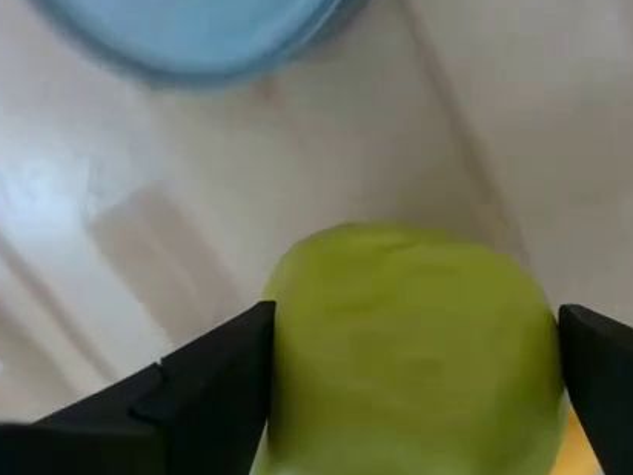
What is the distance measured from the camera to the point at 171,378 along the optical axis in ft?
0.24

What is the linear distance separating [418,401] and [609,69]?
0.303ft

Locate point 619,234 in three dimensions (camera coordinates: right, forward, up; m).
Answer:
(0.084, 0.130, 0.001)

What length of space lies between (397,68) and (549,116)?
1.63 inches

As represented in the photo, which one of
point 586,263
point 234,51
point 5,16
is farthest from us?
point 5,16

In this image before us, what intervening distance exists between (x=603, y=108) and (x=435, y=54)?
0.04 metres

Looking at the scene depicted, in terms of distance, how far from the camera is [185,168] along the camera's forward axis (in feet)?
0.53

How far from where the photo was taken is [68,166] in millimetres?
176

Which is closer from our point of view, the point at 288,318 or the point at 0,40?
the point at 288,318

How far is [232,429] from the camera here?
8.2cm

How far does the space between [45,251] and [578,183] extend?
184 mm

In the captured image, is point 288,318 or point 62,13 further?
point 62,13

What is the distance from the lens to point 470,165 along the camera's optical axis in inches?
5.31

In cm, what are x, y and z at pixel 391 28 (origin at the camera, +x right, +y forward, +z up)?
(1.9, 12.6, 5.3)

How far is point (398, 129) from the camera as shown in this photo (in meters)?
0.14

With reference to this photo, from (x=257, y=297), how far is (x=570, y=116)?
0.374ft

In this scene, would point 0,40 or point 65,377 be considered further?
point 65,377

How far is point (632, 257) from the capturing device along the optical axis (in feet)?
0.43

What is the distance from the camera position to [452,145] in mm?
134

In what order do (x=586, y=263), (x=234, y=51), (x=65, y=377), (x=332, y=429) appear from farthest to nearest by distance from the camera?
(x=65, y=377)
(x=586, y=263)
(x=234, y=51)
(x=332, y=429)

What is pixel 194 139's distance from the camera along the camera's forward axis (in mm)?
157

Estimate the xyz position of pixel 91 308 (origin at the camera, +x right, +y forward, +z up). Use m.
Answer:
(-0.086, 0.203, -0.027)

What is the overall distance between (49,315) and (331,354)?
16.5 cm
